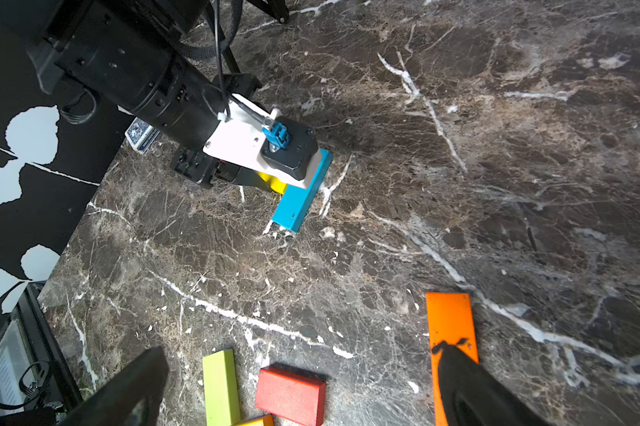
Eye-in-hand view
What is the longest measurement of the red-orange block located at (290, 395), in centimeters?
6.2 centimeters
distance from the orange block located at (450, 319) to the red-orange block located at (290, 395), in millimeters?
142 millimeters
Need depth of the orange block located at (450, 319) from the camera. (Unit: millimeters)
194 millimeters
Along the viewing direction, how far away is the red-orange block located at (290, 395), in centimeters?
22.8 centimeters
